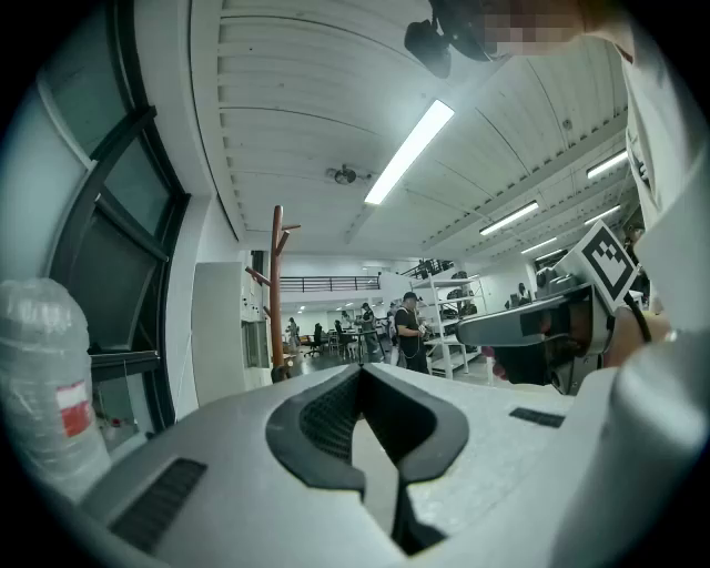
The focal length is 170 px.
Operator: Please tell me the depth of the stand at [273, 284] as seen from the camera. Report lengths in m.
Robot: Roughly 0.5 m.
Operator: From where this photo was taken, how far away is the spot at pixel [267, 152] in m?
Robot: Roughly 1.3 m.
Operator: Between the spot at pixel [320, 223] and the spot at pixel [361, 288], which is further from where the shot was taken?
Robot: The spot at pixel [361, 288].
Operator: is the spot at pixel [357, 240] closer than 2 m to the camera
Robot: Nope.
Operator: What's the as-the-crow-flies distance from the stand at [273, 284] to the spot at pixel [456, 189] in m?
Robot: Roughly 2.7 m.
